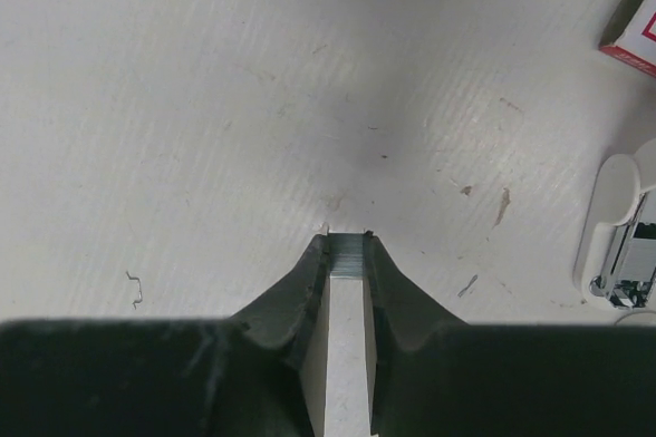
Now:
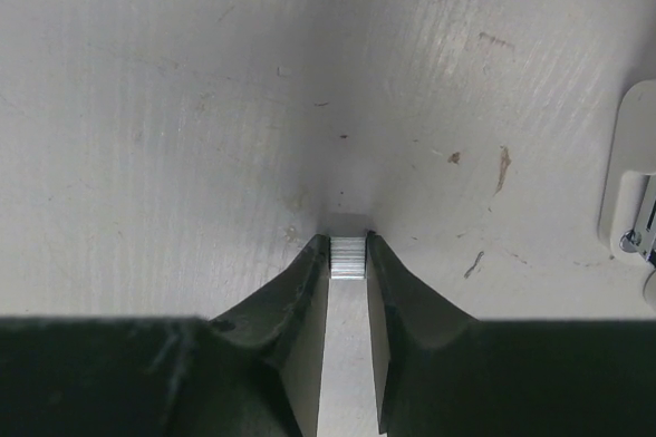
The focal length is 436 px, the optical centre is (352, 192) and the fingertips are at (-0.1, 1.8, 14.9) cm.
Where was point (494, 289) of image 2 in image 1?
[482, 311]
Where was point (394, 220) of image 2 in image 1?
[409, 233]
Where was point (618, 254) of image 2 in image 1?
[588, 297]
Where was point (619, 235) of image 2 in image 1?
[589, 279]
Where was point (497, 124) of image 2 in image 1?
[503, 169]
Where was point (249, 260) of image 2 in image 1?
[284, 245]
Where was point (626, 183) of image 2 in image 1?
[598, 233]
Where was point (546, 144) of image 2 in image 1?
[539, 192]
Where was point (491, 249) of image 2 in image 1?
[484, 274]
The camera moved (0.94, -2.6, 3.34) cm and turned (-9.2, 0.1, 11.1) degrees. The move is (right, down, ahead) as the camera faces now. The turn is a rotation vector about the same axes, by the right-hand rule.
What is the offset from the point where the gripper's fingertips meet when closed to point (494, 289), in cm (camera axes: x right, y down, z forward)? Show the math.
Same point in image 1: (482, 311)
Lens distortion: small
Corrected for the turn = (482, 311) rotated by (9.2, -0.1, -11.1) degrees = (491, 213)
Disparity in y = 213 - 289 = -76 px
Pixels from centre = 213 - 192 = 21 px
Depth = (focal length * move down - pixels from centre * move ahead) / disparity = (436 * (-2.6) - 21 * 3.34) / (-76) = (-1133.6 - 70.14) / (-76) = -1203.74 / (-76) = 15.8 cm
Right of the camera = (x - centre x) * depth / focal length = (494 - 352) * 15.8 / 436 = 5.1 cm
Down from the camera = (y - centre y) * depth / focal length = (289 - 192) * 15.8 / 436 = 3.5 cm
Offset = (right, down, depth) - fingertips = (5.1, 3.5, 15.8) - (-0.1, 1.8, 14.9) = (5.2, 1.7, 0.9) cm
If I closed now, would that point be between the fingertips? no
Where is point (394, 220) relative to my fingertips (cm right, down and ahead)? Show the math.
Same point in image 1: (409, 233)
Lens distortion: small
Corrected for the turn = (409, 233) rotated by (9.2, -0.1, -11.1) degrees = (408, 152)
Disparity in y = 152 - 220 = -68 px
Pixels from centre = 152 - 192 = -40 px
Depth = (focal length * move down - pixels from centre * move ahead) / disparity = (436 * (-2.6) - (-40) * 3.34) / (-68) = (-1133.6 - (-133.6)) / (-68) = -1000 / (-68) = 14.7 cm
Right of the camera = (x - centre x) * depth / focal length = (394 - 352) * 14.7 / 436 = 1.4 cm
Down from the camera = (y - centre y) * depth / focal length = (220 - 192) * 14.7 / 436 = 0.9 cm
Offset = (right, down, depth) - fingertips = (1.4, 0.9, 14.7) - (-0.1, 1.8, 14.9) = (1.5, -0.9, -0.2) cm
If I closed now, would that point be between the fingertips? yes
